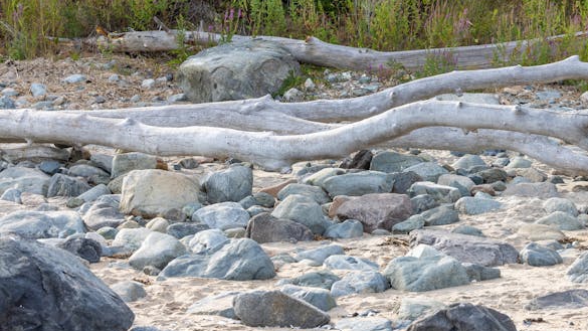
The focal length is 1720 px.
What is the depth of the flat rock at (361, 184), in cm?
925.8
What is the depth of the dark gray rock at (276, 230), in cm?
759.8
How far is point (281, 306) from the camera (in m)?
5.301
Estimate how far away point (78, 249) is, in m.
6.883
